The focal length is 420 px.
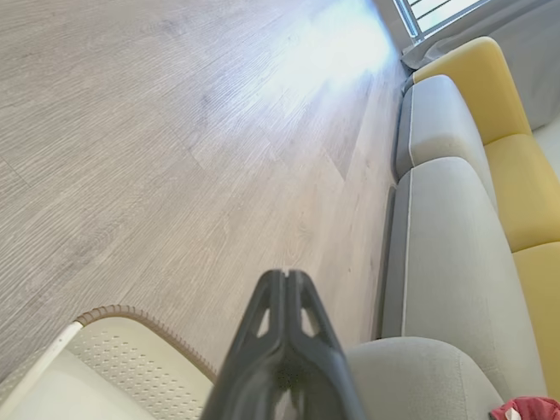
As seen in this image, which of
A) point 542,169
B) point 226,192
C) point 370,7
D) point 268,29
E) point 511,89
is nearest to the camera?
point 226,192

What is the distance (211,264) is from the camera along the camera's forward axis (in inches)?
29.98

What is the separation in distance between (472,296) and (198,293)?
73.2 centimetres

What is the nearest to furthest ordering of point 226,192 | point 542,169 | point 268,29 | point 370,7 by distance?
point 226,192 → point 268,29 → point 542,169 → point 370,7

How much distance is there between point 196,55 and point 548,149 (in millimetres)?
2887

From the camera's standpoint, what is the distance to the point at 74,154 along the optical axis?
61.6 centimetres

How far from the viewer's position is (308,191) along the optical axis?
1.187m

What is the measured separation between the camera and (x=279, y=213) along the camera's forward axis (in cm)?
101.6

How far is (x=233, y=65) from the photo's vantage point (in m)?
1.103

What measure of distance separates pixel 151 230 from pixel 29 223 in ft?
0.608

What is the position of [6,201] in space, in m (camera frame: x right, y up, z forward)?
(-0.333, 0.010, 0.513)

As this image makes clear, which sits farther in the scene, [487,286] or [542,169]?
[542,169]

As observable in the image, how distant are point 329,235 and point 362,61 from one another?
1.458m

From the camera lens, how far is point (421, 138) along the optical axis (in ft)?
6.490

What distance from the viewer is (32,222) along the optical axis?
529 millimetres

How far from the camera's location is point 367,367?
2.311 feet

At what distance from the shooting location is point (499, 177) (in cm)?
240.1

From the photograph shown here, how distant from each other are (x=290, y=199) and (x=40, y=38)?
631mm

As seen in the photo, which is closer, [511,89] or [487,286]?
[487,286]

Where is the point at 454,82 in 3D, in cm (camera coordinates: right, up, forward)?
(116.6, 85.8, 277.8)

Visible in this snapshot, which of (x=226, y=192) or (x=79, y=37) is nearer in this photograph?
(x=79, y=37)

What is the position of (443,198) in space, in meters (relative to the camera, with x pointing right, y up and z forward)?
(0.593, 0.043, 1.498)

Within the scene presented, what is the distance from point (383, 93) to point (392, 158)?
553 mm
